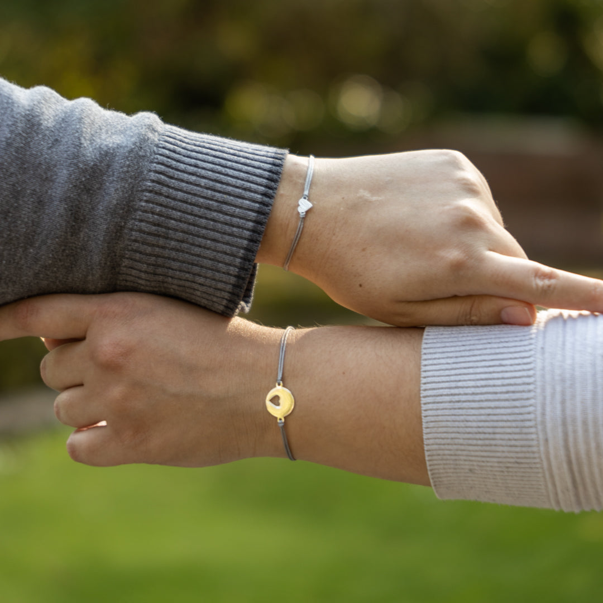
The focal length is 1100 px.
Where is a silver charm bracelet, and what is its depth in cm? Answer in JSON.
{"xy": [302, 210], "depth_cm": 47.8}
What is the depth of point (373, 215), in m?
0.48
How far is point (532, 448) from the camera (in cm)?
44.7
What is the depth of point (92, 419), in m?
0.49
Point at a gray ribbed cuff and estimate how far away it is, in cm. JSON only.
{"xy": [201, 219], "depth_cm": 47.2}
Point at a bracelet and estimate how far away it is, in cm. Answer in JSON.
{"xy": [281, 396], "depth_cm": 47.6}
